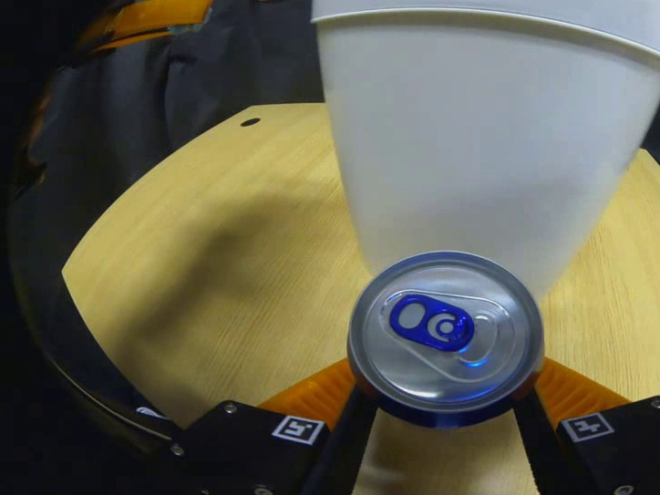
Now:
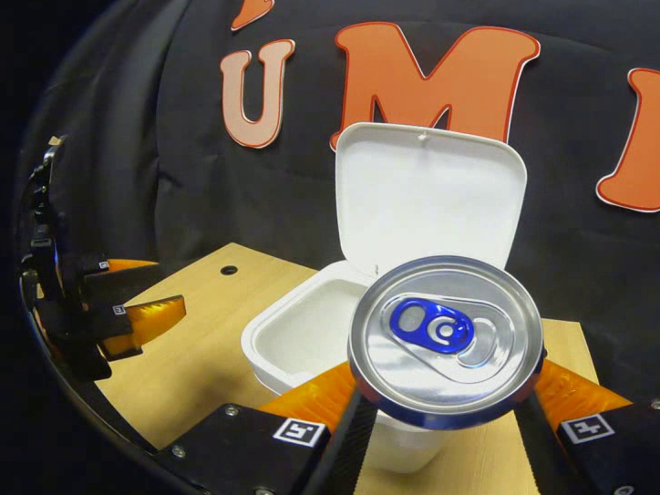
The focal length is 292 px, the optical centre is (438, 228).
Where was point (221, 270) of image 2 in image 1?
[242, 124]
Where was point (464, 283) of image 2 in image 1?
moved
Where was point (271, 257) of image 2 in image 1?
[297, 104]
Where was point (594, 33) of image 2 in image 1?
out of view
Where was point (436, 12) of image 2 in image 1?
out of view
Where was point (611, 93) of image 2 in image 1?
out of view
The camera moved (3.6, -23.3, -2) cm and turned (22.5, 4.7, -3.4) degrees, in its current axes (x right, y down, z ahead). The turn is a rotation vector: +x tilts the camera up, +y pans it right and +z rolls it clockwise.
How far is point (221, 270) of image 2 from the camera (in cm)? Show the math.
Match in image 1: (242, 124)
Lens distortion: too large to triangulate
Depth by eye ≈ 62.9 cm
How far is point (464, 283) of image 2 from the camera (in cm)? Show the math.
Match in image 1: it moved, so can't triangulate
Depth by eye ≈ 10.4 cm
